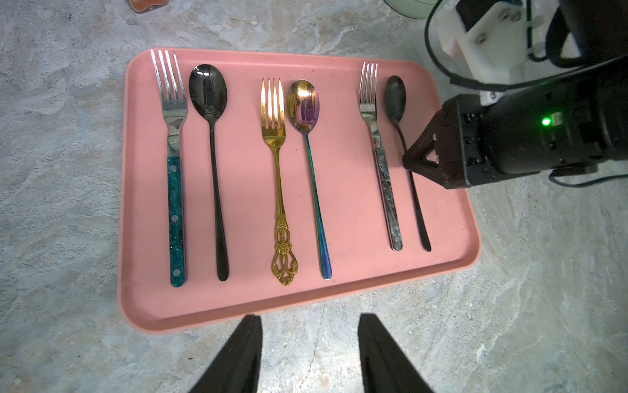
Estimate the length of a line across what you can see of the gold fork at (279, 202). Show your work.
Physical size: about 22.3 cm
Opposite edges: (271, 79), (285, 285)
Size in the image = sqrt((285 - 271)^2 + (285 - 79)^2) = 206 px
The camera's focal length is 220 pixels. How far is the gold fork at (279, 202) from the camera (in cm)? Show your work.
Distance from the camera = focal length * physical size / size in the image = 220 * 22.3 / 206 = 23.8 cm
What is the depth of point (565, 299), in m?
0.293
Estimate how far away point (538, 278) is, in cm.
29.1
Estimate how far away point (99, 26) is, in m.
0.244
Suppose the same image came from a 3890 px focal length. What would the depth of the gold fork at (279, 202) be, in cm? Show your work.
Distance from the camera = focal length * physical size / size in the image = 3890 * 22.3 / 206 = 421.1 cm
